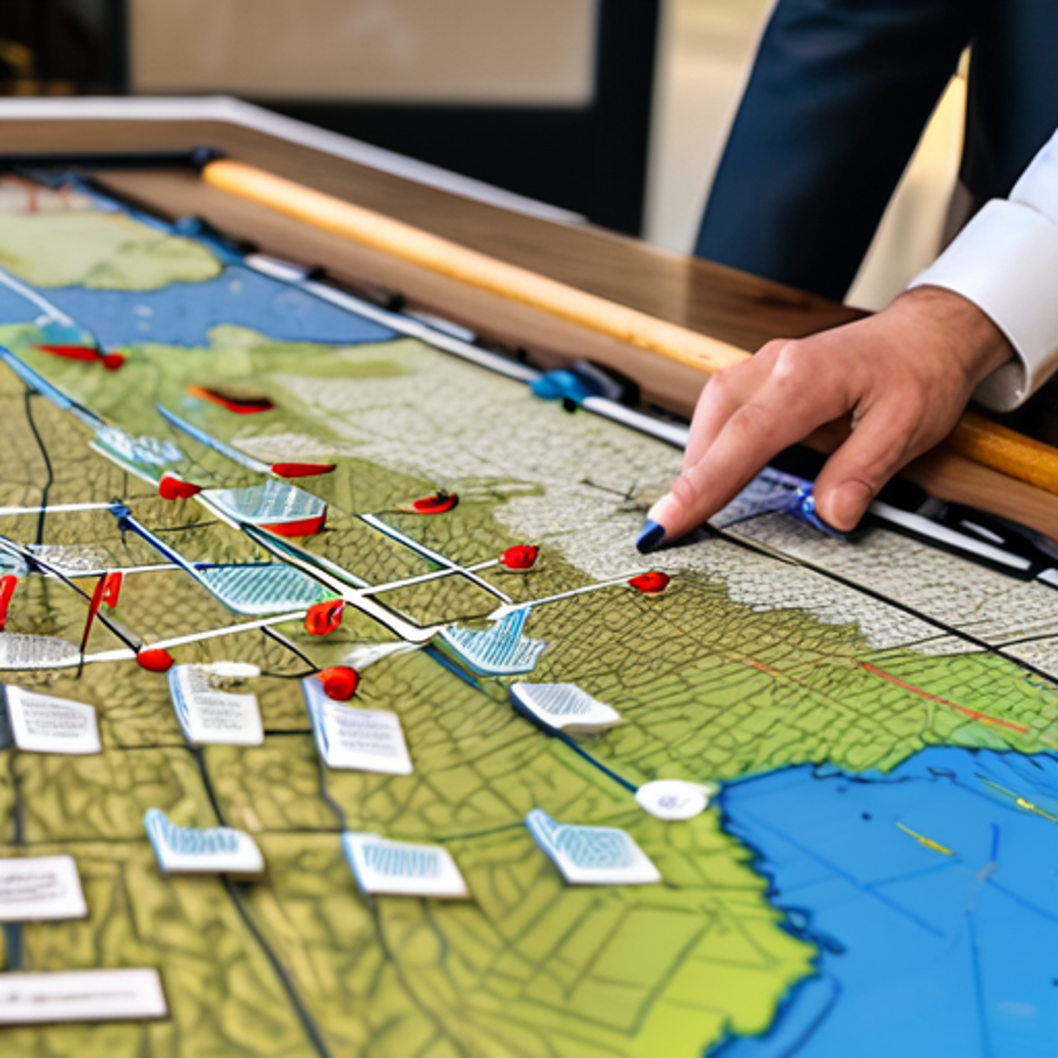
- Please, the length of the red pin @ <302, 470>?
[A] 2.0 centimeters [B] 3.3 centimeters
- B
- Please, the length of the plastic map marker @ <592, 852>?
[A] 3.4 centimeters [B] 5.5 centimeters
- B
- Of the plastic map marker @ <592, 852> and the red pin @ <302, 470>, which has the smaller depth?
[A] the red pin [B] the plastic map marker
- B
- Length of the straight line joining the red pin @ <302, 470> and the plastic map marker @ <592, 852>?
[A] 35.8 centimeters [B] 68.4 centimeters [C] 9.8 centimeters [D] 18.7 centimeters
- A
